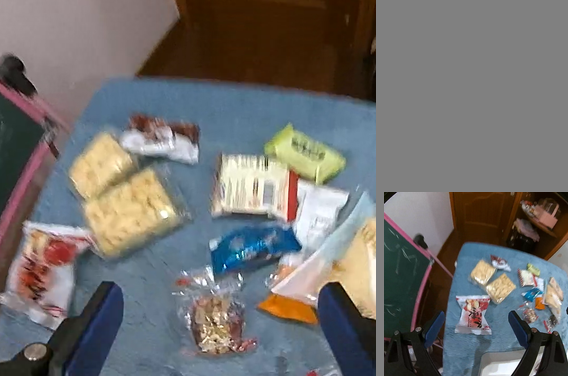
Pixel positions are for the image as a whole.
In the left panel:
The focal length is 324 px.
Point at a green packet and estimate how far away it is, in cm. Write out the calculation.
Location: (304, 150)
Edges: (272, 137), (337, 175)
Size in pixels = √((337 − 272)² + (175 − 137)²) = 75 px
True size ≈ 7.7 cm
Distance = focal length × true size / size in pixels = 324 × 7.7 / 75 = 33.3 cm
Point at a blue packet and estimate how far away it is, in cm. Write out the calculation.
Location: (254, 248)
Edges: (210, 260), (294, 232)
Size in pixels = √((294 − 210)² + (260 − 232)²) = 89 px
True size ≈ 7.8 cm
Distance = focal length × true size / size in pixels = 324 × 7.8 / 89 = 28.4 cm
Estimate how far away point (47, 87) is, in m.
0.889
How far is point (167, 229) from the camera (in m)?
0.314
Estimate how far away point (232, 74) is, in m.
1.302
